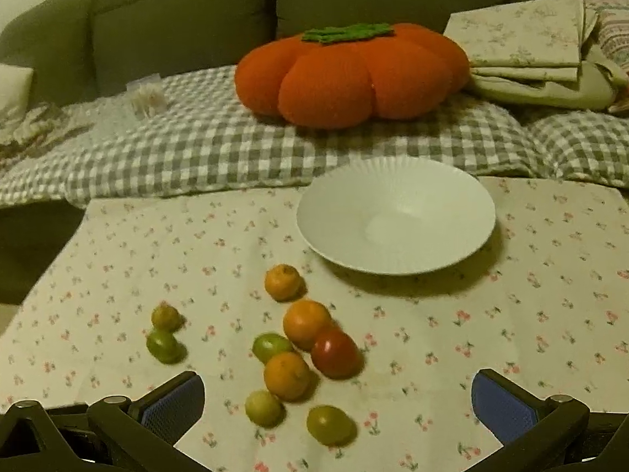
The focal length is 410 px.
Width-wise, the yellow-green fruit at <263, 408> comes in at 1.2 inches.
Width-wise, the red tomato comes in at 1.6 inches.
The range from the camera to the red tomato is 12.5 inches.
